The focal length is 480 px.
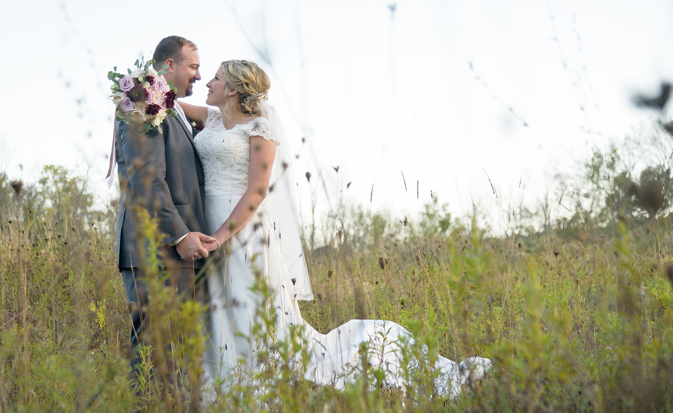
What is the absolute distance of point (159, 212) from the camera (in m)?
3.01

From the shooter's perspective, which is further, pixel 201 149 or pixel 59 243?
pixel 59 243

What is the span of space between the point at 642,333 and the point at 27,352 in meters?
2.97

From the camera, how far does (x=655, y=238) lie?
549cm

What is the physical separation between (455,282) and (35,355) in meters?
3.43

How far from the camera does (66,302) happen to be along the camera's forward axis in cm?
458

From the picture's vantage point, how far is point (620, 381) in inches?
69.1

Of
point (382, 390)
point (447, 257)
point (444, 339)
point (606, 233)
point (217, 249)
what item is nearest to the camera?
point (382, 390)

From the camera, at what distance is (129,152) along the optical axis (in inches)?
120

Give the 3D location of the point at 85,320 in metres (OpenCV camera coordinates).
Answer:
(-1.79, 0.81, 3.46)

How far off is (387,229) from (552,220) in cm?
273

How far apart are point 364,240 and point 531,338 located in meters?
3.66

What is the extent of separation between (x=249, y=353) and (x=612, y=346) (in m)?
2.10

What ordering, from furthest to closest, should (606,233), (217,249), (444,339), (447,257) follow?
(606,233) → (447,257) → (444,339) → (217,249)

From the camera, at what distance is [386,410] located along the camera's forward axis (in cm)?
182

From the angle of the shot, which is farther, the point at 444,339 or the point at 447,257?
the point at 447,257

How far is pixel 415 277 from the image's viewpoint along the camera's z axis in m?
4.17

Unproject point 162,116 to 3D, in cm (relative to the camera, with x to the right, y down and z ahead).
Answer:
(-115, -59, 320)

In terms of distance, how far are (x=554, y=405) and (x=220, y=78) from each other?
3281 millimetres

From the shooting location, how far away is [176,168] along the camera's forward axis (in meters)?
3.27

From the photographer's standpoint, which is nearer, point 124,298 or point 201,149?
point 201,149

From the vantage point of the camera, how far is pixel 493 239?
162 inches

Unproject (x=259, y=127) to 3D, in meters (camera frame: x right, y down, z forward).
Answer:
(-0.56, -0.58, 3.55)
